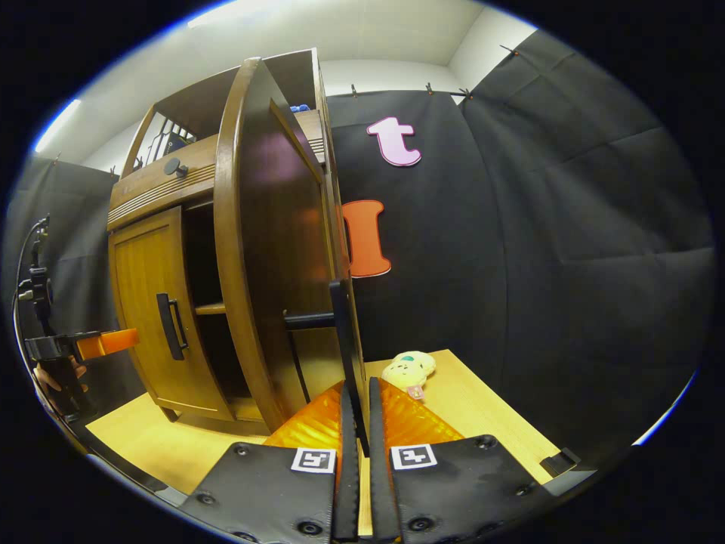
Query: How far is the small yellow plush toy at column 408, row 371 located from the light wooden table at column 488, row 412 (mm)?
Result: The distance is about 278 millimetres.
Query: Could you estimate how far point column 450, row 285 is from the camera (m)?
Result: It's about 0.934 metres away.
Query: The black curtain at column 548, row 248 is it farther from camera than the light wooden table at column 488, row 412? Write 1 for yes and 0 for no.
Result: 1
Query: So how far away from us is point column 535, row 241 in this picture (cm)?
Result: That's 71.7 centimetres.
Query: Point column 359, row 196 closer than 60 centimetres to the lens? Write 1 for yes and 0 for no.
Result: 0
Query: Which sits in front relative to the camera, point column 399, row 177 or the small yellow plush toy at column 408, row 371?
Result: That would be the small yellow plush toy at column 408, row 371.
